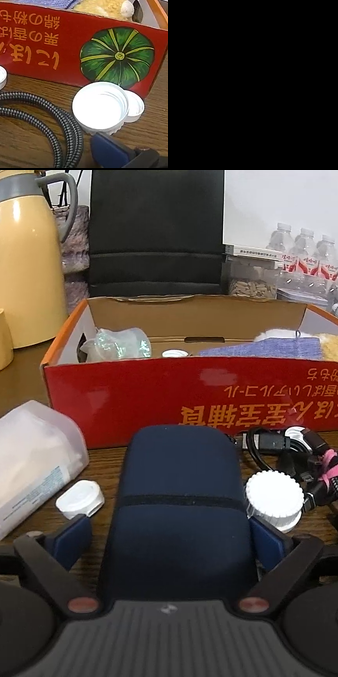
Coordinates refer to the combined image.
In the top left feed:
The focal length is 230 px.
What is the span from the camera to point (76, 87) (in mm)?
206

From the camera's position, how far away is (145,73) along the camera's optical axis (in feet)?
0.624

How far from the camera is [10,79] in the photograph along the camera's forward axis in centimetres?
19.8

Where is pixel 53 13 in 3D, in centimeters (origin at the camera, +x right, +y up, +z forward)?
(-2.1, 5.1, 16.3)

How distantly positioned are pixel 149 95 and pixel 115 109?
0.214 feet

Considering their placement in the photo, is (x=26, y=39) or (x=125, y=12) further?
(x=125, y=12)

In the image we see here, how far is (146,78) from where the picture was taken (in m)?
0.193

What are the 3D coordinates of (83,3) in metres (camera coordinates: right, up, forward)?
(0.002, 0.080, 0.227)

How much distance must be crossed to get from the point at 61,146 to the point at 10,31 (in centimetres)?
9.6

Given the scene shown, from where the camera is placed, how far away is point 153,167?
85 mm

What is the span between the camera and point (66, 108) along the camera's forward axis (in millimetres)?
185

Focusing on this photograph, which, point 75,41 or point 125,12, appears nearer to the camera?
point 75,41

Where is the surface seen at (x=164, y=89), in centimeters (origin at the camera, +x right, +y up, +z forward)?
(8.4, -0.6, 23.4)

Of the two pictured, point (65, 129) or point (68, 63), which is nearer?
point (65, 129)

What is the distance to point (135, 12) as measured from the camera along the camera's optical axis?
0.281 meters

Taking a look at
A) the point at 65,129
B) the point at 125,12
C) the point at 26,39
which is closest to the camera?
the point at 65,129

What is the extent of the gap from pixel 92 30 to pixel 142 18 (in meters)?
0.107

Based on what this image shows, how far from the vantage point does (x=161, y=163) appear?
0.089 meters

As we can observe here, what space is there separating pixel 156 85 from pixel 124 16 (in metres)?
0.077

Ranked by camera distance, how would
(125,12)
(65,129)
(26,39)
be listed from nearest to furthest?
(65,129) → (26,39) → (125,12)

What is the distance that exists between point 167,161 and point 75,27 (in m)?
0.115

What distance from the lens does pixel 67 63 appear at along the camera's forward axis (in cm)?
19.1

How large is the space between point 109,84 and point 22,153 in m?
0.082
